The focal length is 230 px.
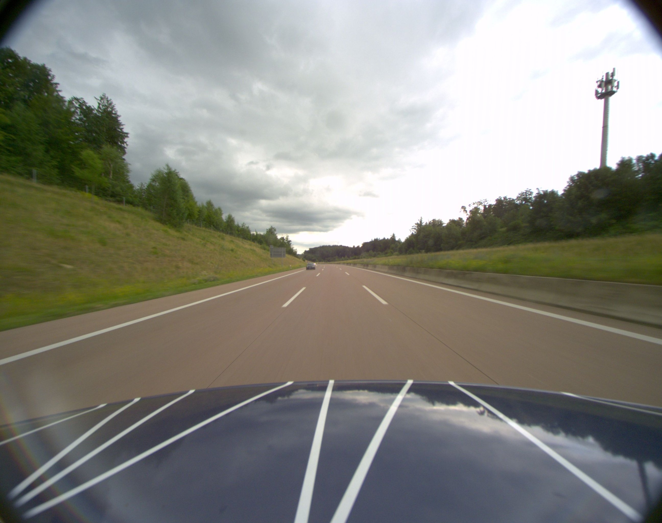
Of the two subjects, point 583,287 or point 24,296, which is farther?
point 24,296

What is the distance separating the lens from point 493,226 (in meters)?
73.2

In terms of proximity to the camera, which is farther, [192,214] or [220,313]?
[192,214]

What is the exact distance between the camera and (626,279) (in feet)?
18.5

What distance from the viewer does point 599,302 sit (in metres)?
5.72

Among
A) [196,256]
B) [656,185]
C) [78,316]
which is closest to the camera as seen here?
[78,316]

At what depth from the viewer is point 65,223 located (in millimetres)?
18830

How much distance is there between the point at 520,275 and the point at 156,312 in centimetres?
1339

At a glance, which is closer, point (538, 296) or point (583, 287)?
point (583, 287)

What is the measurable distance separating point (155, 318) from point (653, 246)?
43025 mm

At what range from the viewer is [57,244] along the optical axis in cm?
1524

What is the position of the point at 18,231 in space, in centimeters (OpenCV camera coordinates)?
(-1936, -201, 1432)

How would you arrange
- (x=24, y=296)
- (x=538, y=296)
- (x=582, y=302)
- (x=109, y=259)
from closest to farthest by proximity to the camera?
(x=582, y=302)
(x=538, y=296)
(x=24, y=296)
(x=109, y=259)

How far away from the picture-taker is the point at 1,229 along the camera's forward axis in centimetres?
1355

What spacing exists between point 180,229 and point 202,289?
27.6 m

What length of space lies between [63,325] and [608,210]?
66878 millimetres

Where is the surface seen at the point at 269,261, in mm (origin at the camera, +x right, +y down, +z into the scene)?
(-15816, -758, 58896)

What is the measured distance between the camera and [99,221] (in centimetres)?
2297

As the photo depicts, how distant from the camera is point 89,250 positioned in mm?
16582

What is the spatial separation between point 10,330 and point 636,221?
64.5 m

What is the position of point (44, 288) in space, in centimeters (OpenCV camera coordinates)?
(-1355, 116, 1093)

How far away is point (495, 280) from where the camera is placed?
30.9 ft

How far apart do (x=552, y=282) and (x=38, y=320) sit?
15.7 m
